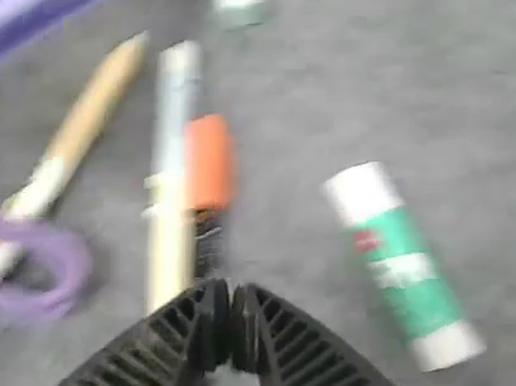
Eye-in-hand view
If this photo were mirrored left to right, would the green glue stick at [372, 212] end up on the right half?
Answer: no
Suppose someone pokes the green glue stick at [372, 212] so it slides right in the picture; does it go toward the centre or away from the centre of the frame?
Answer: away from the centre
